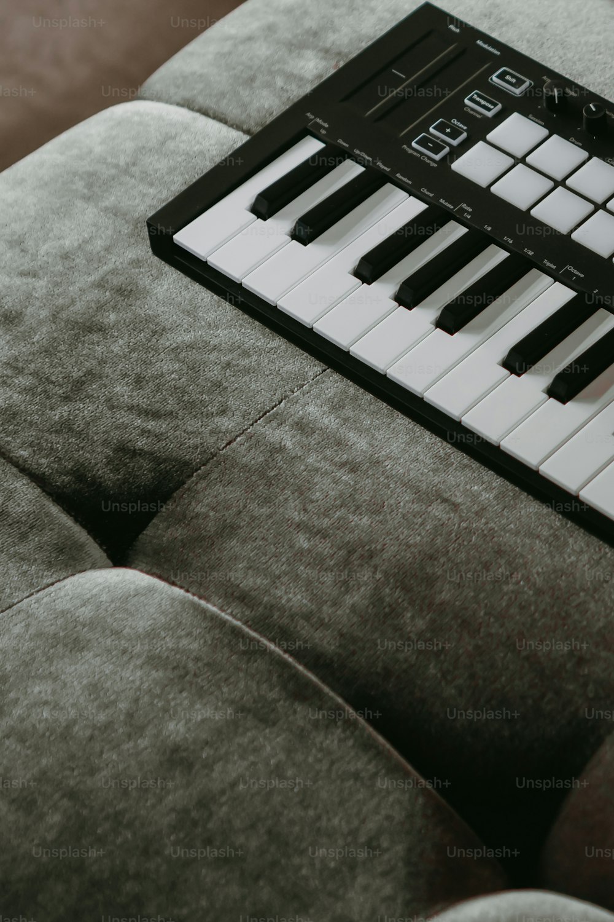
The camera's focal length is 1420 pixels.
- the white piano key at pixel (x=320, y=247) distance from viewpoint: 63.6 cm
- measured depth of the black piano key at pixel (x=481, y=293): 61.3 cm
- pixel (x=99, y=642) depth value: 56.9 cm
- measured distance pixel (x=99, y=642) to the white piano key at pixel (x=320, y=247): 20.1 cm
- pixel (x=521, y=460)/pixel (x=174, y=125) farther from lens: pixel (x=174, y=125)
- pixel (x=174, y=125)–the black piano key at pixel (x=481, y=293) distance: 19.3 cm
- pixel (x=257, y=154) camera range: 66.3 cm
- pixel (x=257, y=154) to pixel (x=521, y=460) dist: 19.6 cm
